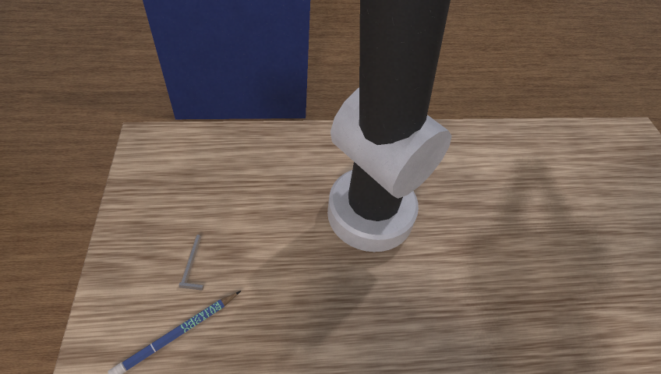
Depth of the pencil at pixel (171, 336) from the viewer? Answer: 434 millimeters.
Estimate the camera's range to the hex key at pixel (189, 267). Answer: 485 millimeters.
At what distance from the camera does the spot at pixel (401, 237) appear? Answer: 508 millimeters.
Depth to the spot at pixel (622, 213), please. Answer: 584 millimeters.
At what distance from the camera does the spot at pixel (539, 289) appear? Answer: 506 millimeters.
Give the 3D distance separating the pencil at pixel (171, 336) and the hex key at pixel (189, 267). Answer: 77 millimeters.
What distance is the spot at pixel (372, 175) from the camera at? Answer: 432 millimeters.
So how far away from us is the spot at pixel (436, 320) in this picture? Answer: 474 millimeters.
